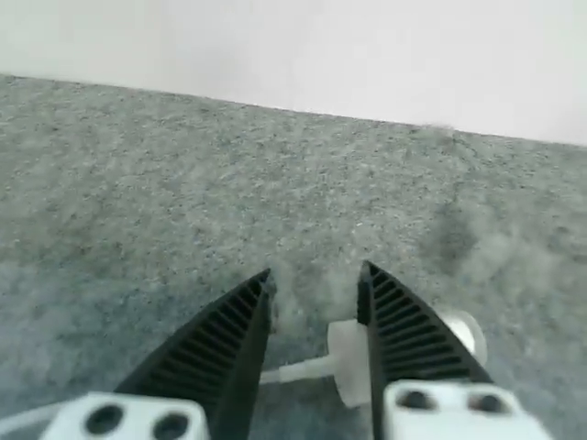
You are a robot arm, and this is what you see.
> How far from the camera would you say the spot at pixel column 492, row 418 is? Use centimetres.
7.4 centimetres
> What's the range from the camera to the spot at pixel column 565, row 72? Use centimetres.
22.7 centimetres
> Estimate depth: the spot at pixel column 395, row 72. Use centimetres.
24.1 centimetres
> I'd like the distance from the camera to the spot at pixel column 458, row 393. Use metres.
0.078 metres
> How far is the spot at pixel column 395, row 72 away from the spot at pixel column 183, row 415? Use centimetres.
21.9 centimetres
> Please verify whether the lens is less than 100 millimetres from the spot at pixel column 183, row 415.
yes
